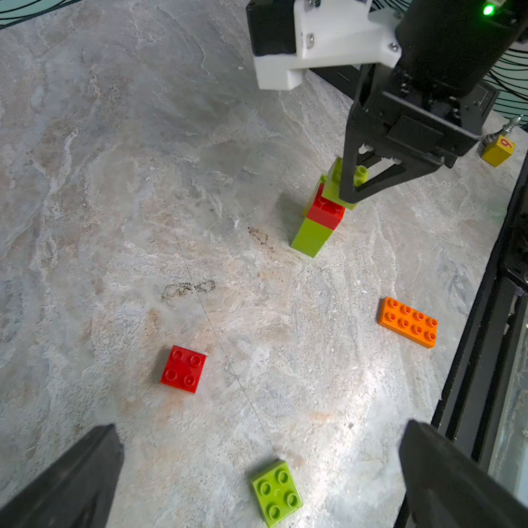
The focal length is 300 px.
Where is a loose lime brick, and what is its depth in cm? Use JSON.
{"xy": [276, 493], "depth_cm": 24.3}
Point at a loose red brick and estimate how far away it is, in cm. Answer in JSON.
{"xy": [183, 368], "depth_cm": 26.0}
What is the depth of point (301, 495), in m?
0.26
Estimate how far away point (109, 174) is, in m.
0.35
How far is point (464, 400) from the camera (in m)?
0.31
